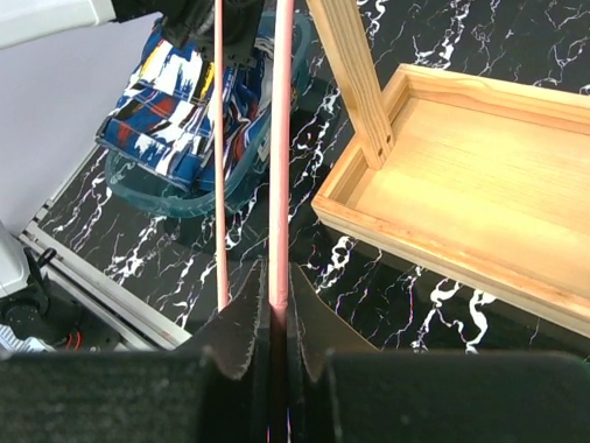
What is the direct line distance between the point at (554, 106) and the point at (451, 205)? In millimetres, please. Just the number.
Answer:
157
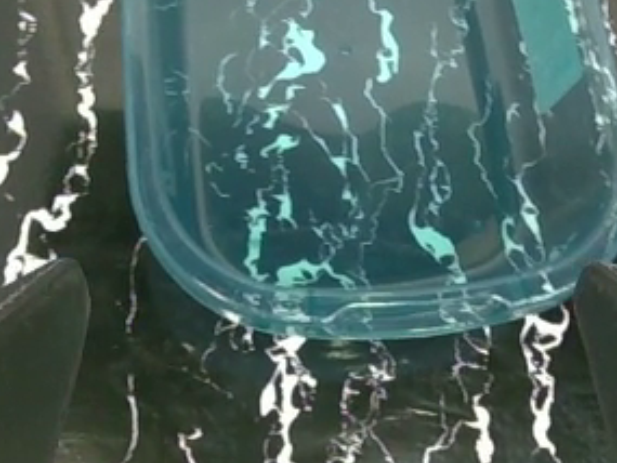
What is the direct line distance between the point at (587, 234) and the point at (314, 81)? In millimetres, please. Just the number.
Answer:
188
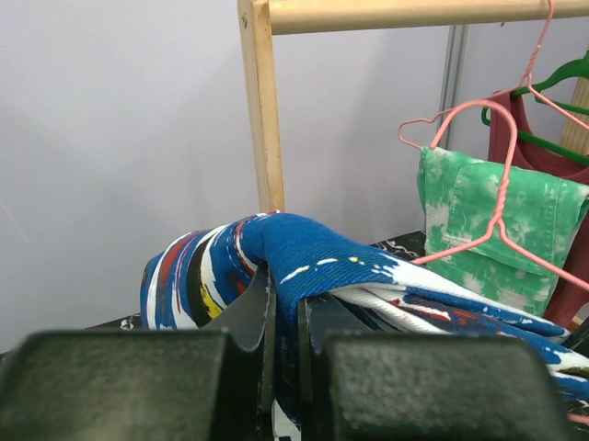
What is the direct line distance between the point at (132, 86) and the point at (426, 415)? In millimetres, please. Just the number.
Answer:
704
